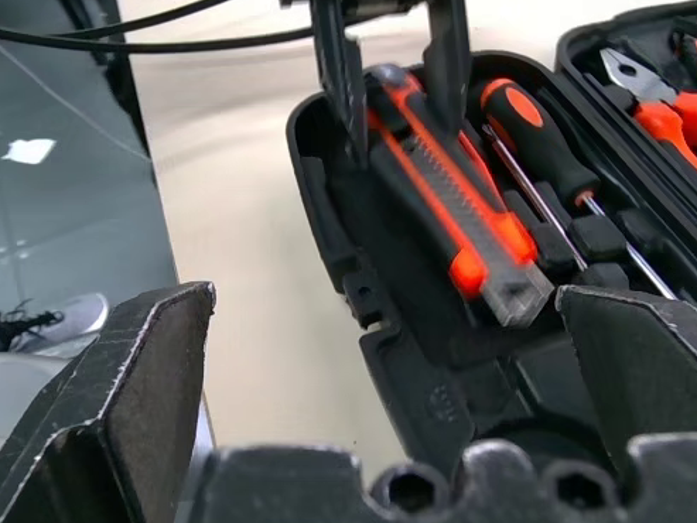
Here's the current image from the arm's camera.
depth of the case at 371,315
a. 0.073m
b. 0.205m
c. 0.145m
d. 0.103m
b
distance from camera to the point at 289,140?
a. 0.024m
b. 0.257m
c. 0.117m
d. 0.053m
b
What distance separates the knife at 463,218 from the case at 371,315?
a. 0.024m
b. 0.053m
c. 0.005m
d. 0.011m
b
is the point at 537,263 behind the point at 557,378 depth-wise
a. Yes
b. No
a
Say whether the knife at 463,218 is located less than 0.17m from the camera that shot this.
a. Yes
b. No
b
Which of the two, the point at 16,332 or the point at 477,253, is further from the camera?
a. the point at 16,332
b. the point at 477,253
a
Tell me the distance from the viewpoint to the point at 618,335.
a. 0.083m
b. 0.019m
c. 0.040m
a
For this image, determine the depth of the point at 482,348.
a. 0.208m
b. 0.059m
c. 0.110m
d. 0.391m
a
